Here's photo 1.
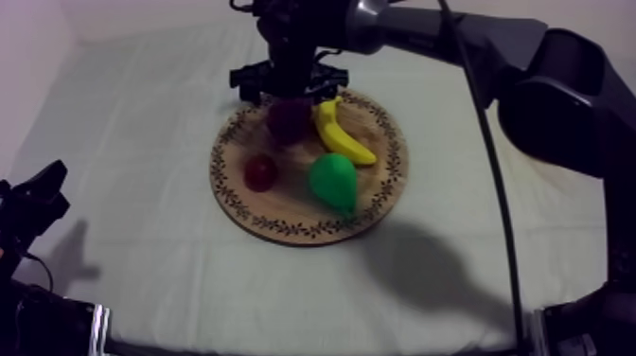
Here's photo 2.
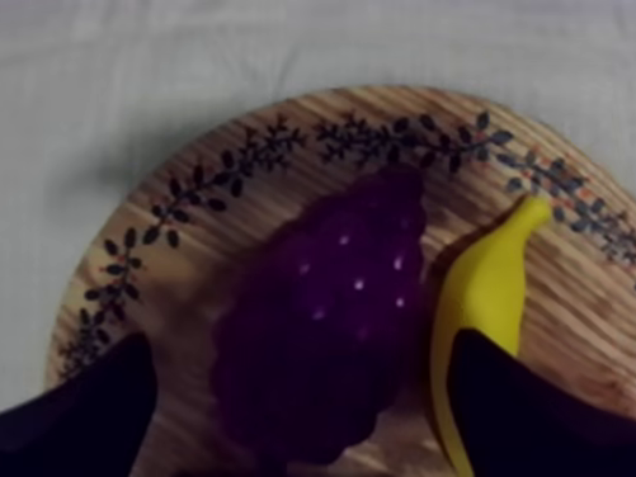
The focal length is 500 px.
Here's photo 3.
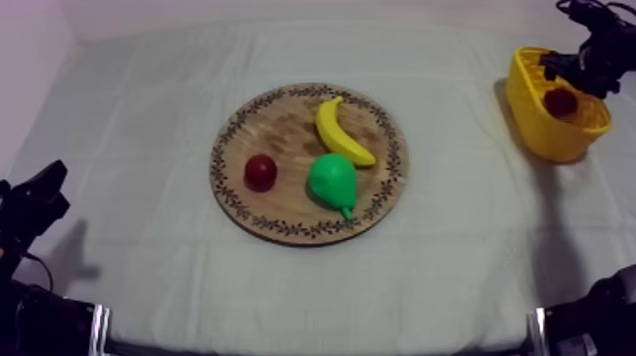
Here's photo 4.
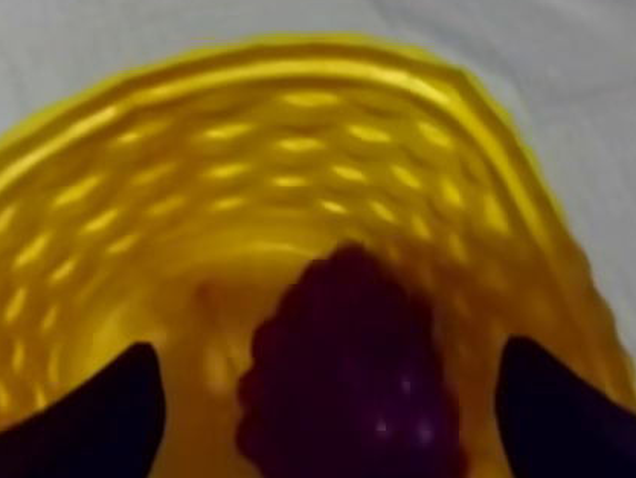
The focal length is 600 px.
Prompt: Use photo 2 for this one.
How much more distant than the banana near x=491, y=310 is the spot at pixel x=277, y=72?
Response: 5.2 cm.

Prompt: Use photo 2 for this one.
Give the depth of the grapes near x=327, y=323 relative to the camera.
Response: Maybe 14.4 cm.

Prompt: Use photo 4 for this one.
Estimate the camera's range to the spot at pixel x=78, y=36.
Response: The depth is 28.0 cm.

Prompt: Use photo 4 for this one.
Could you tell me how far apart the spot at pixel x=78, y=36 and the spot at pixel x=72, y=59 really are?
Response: It's about 1.5 cm.

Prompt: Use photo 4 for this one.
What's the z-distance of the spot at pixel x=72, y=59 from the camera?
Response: Estimated at 27.5 cm.

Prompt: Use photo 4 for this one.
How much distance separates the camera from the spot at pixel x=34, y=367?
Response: About 18.1 cm from the camera.

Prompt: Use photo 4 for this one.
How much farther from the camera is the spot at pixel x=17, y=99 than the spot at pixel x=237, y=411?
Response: Roughly 5.3 cm farther from the camera.

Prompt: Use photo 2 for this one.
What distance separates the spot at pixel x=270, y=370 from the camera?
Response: Looks like 14.9 cm.

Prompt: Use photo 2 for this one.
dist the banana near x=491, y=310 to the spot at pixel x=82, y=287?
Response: Approximately 16.4 cm.

